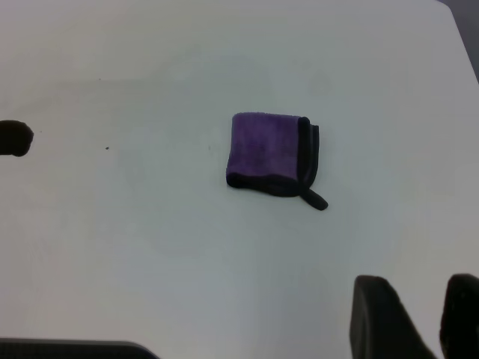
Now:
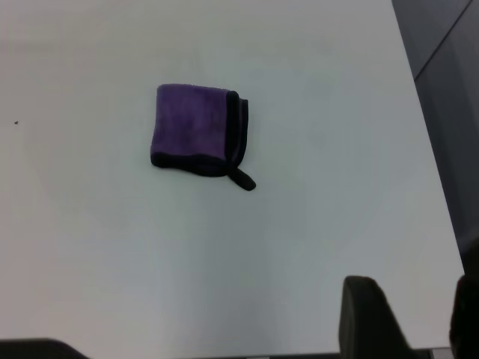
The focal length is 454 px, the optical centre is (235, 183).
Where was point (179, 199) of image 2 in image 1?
[253, 217]
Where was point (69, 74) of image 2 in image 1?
[154, 107]
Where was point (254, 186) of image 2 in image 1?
[326, 206]
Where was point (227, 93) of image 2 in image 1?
[299, 119]
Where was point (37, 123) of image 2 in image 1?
[125, 150]
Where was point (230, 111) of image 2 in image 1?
[302, 135]
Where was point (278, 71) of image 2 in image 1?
[348, 99]
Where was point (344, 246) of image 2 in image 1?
[423, 267]
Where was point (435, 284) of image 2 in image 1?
out of view
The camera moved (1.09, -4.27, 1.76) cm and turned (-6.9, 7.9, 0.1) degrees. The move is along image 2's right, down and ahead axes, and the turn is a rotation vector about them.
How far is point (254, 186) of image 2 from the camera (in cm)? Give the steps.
In image 1: (326, 206)
Lens distortion: small
With the camera's turn undone = (326, 206) rotated by (6.9, -7.9, -0.1) degrees = (262, 151)
Parallax in y = 151 − 186 = -35 px
Pixels from centre = 151 − 183 = -32 px
Depth = (focal length × move down − pixels from centre × move ahead) / parallax = (454 × (-4.27) − (-32) × 1.76) / (-35) = (-1938.58 − (-56.32)) / (-35) = -1882.26 / (-35) = 53.8 cm
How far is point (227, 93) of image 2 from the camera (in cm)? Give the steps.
In image 1: (299, 119)
Lens distortion: small
With the camera's turn undone = (299, 119) rotated by (6.9, -7.9, -0.1) degrees = (237, 63)
Parallax in y = 63 − 93 = -30 px
Pixels from centre = 63 − 183 = -120 px
Depth = (focal length × move down − pixels from centre × move ahead) / parallax = (454 × (-4.27) − (-120) × 1.76) / (-30) = (-1938.58 − (-211.2)) / (-30) = -1727.38 / (-30) = 57.6 cm
